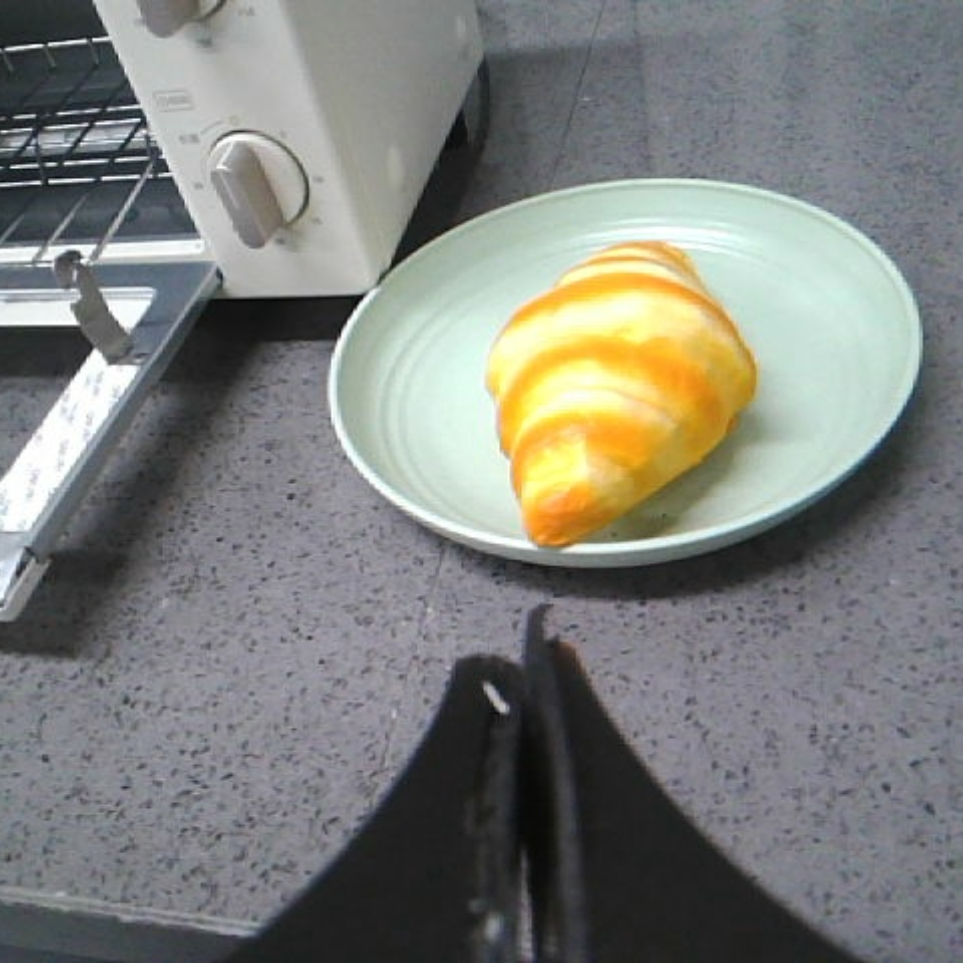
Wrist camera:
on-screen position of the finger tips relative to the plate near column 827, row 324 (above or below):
below
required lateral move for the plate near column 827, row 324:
right
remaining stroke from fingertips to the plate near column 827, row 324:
9.6 inches
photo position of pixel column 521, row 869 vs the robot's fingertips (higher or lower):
lower
